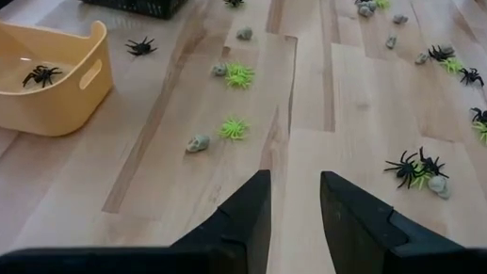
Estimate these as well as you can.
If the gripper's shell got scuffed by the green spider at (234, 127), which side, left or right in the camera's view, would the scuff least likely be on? Right
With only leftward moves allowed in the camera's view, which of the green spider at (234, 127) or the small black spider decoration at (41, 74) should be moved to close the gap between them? The green spider
